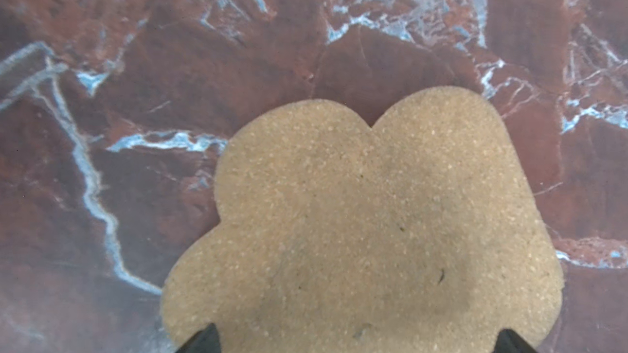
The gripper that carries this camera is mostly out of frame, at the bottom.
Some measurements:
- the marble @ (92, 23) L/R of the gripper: left
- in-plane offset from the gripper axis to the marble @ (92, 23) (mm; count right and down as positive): (-78, -78)
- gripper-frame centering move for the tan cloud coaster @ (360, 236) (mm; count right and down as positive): (2, -22)
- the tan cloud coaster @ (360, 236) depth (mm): 103
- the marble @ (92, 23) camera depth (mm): 98
